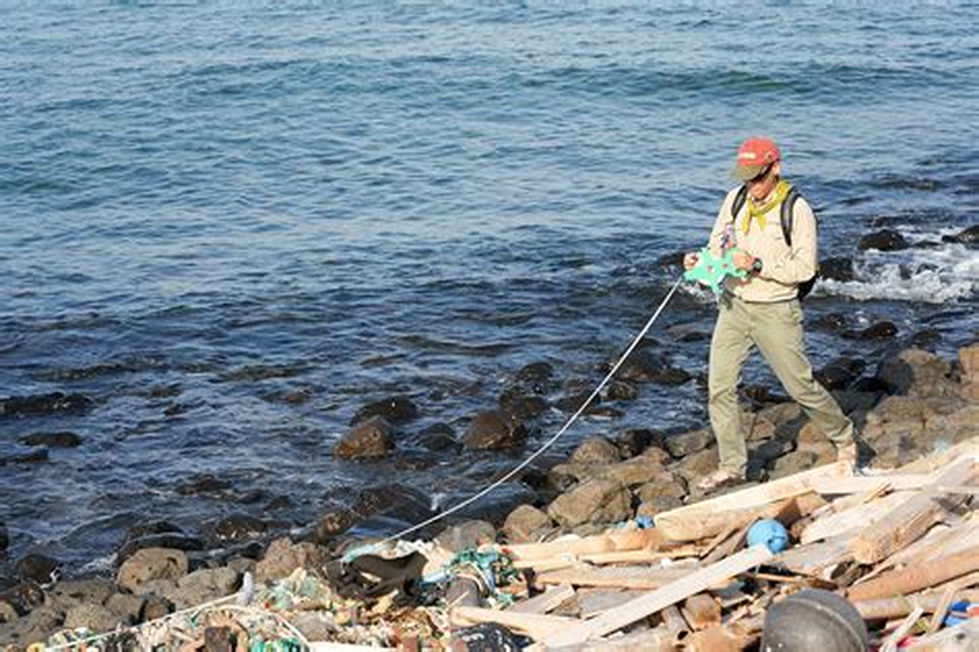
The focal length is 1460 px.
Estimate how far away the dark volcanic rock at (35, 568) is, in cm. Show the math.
Edges: (16, 563), (60, 572)
Physical size ≈ 36.4 cm
Size in pixels = √((60 − 16)² + (572 − 563)²) = 45 px
Depth = focal length × physical size ÷ size in pixels = 1460 × 36.4 ÷ 45 = 1181.0 cm
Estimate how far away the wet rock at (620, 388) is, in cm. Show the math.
Edges: (604, 390), (637, 395)
Physical size ≈ 33.7 cm
Size in pixels = √((637 − 604)² + (395 − 390)²) = 33 px
Depth = focal length × physical size ÷ size in pixels = 1460 × 33.7 ÷ 33 = 1491.0 cm
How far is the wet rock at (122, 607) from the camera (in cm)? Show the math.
Edges: (105, 605), (143, 605)
Physical size ≈ 27.0 cm
Size in pixels = 143 − 105 = 38 px
Depth = focal length × physical size ÷ size in pixels = 1460 × 27.0 ÷ 38 = 1037.4 cm
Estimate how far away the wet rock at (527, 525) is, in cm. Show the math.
Edges: (501, 528), (553, 528)
Physical size ≈ 40.9 cm
Size in pixels = 553 − 501 = 52 px
Depth = focal length × physical size ÷ size in pixels = 1460 × 40.9 ÷ 52 = 1148.3 cm
